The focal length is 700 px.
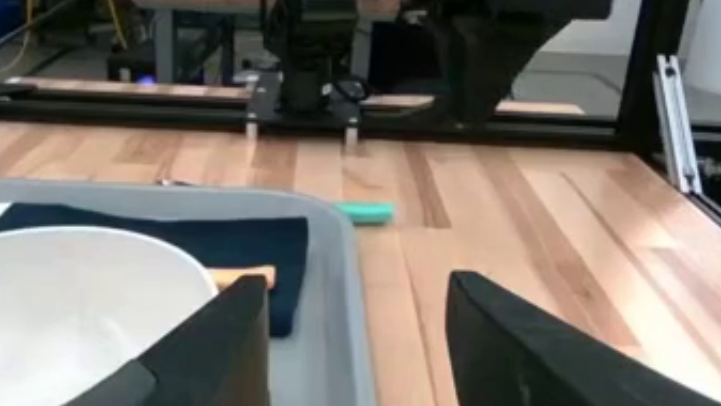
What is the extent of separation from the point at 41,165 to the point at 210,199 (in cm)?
19.6

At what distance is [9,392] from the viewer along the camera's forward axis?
0.300m

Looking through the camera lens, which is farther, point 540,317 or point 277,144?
point 277,144

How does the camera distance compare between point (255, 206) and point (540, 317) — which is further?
point (255, 206)

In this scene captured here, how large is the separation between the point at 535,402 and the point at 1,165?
638mm

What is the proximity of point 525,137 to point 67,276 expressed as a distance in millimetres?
567

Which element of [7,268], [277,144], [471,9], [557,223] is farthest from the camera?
[277,144]

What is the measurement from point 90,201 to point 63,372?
23.9 cm

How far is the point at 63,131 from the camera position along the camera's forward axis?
709 millimetres

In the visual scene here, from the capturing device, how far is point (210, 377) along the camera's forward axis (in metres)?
0.070

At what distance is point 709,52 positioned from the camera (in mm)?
4013

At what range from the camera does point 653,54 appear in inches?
29.64

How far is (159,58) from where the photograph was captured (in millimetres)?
2155

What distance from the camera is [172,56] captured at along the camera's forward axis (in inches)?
85.27

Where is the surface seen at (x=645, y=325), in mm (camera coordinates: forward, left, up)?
(458, -179, -78)

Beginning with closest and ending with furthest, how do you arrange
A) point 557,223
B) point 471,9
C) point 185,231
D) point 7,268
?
point 7,268 < point 471,9 < point 185,231 < point 557,223

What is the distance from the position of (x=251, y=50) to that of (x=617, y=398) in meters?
2.802

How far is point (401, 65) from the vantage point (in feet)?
6.628

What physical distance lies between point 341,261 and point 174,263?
0.156 meters

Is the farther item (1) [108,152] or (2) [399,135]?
(2) [399,135]

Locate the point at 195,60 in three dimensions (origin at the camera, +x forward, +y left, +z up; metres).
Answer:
(2.368, 0.578, 0.497)

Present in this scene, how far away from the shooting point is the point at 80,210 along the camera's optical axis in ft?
1.712

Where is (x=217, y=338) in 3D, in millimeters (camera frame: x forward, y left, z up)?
(80, 17, -16)
